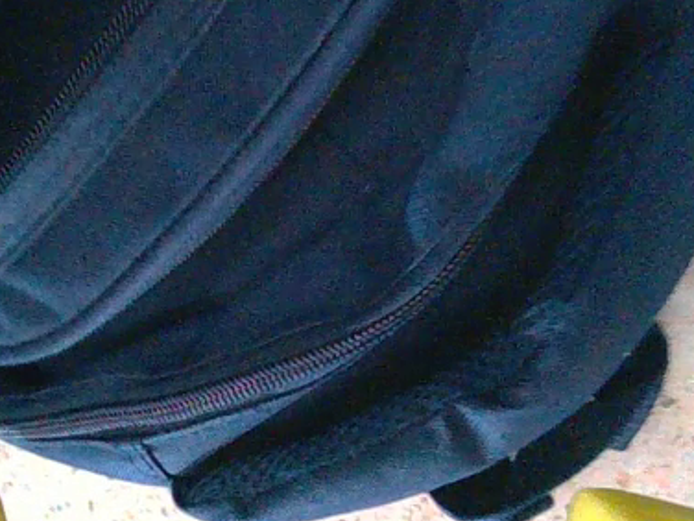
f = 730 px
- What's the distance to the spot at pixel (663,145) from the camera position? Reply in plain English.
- The z-distance from the camera to the spot at pixel (663,145) is 13.9 cm.
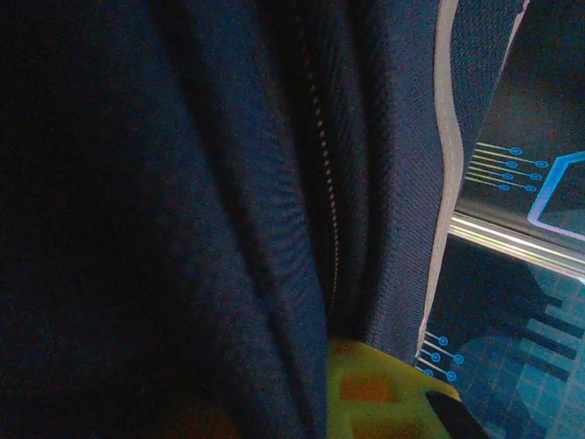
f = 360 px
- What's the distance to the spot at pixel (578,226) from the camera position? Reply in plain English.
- The z-distance from the camera to the spot at pixel (578,226) is 63.4 cm.
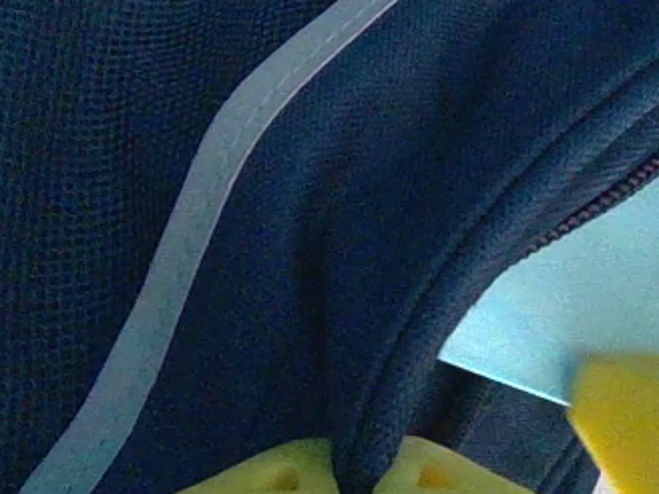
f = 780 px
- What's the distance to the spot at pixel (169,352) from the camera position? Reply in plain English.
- The z-distance from the camera to the spot at pixel (169,352) is 13.2 cm.
